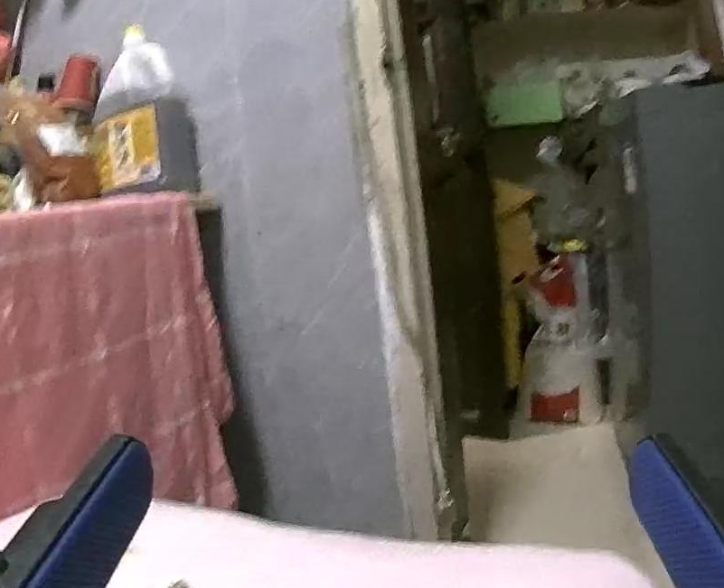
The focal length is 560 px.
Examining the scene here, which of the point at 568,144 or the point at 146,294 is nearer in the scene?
the point at 146,294

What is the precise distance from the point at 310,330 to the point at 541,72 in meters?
1.45

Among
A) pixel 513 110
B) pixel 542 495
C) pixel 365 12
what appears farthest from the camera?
pixel 513 110

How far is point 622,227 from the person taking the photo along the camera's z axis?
1.12 m

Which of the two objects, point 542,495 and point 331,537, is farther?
point 542,495

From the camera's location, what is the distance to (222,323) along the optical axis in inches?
30.03

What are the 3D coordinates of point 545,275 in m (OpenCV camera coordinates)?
(0.515, -0.053, 1.504)

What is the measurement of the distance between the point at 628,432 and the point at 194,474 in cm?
99.9

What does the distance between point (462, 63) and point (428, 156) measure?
2.581 feet

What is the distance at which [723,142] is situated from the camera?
0.80m

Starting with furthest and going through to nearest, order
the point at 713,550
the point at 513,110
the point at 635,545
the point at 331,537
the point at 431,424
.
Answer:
the point at 513,110 → the point at 635,545 → the point at 431,424 → the point at 331,537 → the point at 713,550

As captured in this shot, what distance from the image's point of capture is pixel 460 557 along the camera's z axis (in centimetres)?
30.0

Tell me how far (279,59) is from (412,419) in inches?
19.58

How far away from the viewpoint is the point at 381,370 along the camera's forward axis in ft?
2.31

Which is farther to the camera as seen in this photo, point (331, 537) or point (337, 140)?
point (337, 140)

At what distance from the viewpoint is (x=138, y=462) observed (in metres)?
0.10

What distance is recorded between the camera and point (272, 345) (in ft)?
2.44

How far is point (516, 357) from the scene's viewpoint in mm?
1586

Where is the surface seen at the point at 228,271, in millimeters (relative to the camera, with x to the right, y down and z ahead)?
(-183, -31, 744)

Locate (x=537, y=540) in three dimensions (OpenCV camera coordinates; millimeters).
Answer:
(355, 508, 1019)

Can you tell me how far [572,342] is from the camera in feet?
4.87

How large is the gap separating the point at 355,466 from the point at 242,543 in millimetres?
417

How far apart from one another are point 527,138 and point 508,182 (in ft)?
0.57
